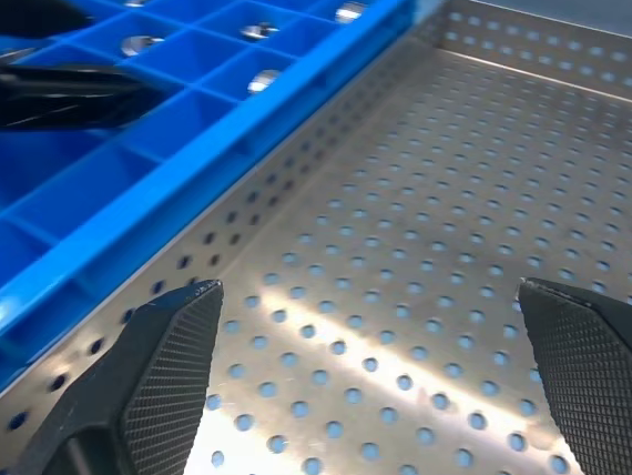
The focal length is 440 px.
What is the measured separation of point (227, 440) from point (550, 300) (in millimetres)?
132

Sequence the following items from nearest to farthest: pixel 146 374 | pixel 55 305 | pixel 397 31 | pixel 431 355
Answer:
pixel 146 374 → pixel 55 305 → pixel 431 355 → pixel 397 31

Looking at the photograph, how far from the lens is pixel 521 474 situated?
16.0 centimetres

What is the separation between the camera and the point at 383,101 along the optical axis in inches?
12.56

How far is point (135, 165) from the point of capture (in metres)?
0.224

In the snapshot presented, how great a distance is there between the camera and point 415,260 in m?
0.228

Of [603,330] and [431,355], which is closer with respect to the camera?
[603,330]

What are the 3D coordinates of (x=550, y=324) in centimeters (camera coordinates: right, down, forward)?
(4.8, 1.8, 8.8)

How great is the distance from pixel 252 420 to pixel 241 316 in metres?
0.048

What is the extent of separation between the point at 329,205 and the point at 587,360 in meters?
0.187

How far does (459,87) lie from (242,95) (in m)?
0.170

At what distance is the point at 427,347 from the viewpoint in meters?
0.195

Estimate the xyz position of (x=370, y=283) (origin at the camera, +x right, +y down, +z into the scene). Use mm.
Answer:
(27, 23, 218)

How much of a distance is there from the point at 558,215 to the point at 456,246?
0.229 feet

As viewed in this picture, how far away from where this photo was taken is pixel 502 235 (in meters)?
0.241

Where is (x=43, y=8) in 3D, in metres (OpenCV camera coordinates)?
(-0.130, -0.110, 0.210)

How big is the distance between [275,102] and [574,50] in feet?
0.840

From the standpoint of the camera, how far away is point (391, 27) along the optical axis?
1.006ft

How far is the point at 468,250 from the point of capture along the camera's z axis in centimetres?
23.3

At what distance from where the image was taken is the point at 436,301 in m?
0.212

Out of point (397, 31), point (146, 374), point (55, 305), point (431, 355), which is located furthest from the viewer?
point (397, 31)

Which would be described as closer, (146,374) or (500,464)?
(146,374)

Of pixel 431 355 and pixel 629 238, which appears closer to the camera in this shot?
pixel 431 355
